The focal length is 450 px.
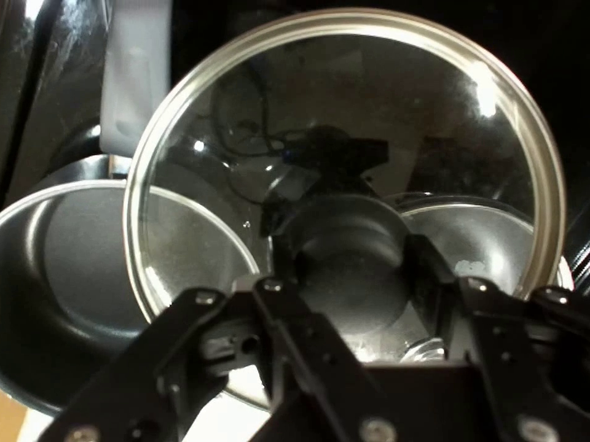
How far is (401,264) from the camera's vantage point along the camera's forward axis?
160mm

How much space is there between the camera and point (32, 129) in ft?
1.032

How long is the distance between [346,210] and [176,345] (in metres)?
0.085

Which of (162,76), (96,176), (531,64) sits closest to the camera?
(162,76)

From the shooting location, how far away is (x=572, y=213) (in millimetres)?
451

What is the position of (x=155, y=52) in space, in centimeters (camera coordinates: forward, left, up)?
(22.1, 7.0, 8.4)

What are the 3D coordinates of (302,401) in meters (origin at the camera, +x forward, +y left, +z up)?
(0.086, -0.001, -0.034)

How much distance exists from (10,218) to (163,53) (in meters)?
0.130

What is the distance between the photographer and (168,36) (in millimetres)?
220

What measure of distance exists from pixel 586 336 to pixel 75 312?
36.6 centimetres

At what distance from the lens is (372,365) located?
98 millimetres

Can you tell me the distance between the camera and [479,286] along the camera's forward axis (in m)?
0.130

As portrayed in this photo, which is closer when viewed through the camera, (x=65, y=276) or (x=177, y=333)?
(x=177, y=333)

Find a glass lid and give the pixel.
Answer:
(341, 166)

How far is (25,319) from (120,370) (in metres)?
0.298

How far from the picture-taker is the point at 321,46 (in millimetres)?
177

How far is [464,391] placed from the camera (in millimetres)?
91
